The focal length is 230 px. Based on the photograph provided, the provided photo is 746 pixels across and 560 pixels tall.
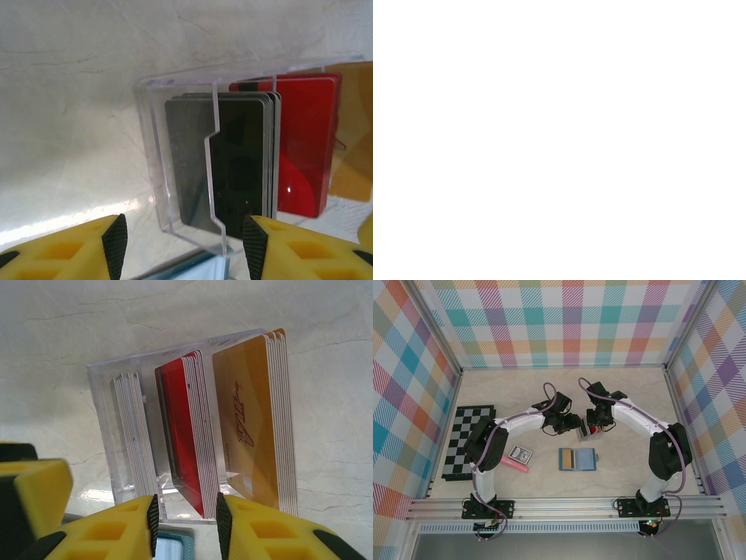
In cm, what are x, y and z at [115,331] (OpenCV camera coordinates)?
(-5.2, -6.9, 17.4)

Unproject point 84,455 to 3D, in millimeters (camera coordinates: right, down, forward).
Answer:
(-85, 29, 195)

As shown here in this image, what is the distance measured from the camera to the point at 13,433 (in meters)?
0.198

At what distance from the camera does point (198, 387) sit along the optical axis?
111 millimetres

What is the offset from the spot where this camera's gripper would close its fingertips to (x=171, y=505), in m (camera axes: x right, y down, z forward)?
(-0.012, 0.037, 0.102)

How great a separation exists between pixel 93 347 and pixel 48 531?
0.442 feet

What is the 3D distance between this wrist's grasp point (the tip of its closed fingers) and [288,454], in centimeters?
5.2

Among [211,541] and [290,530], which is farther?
[211,541]

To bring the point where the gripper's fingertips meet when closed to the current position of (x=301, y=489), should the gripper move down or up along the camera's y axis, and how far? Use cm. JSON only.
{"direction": "down", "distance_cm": 2.0}

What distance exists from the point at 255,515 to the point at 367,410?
15.3cm

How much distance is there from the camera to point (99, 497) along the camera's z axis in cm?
20.1

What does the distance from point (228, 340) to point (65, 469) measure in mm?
135

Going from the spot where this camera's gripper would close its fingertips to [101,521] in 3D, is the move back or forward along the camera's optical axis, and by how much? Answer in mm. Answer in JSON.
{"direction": "back", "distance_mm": 23}

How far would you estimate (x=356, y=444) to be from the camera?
17.2cm

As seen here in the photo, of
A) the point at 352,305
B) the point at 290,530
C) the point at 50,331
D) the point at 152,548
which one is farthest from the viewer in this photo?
the point at 50,331

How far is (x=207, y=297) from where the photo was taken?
0.164 m

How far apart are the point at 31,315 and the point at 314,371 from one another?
0.220 m

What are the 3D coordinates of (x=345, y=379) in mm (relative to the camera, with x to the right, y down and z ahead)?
(117, -30, 165)

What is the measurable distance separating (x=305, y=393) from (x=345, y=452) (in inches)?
2.20

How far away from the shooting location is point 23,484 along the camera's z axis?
8.1cm

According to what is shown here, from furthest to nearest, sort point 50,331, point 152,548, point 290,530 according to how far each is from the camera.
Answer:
point 50,331, point 152,548, point 290,530

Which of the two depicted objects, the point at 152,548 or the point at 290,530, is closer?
the point at 290,530

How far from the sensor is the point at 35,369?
0.186 metres

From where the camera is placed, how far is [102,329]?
17.5 cm

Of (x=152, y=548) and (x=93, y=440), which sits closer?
(x=152, y=548)

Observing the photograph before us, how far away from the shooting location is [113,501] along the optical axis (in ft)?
0.657
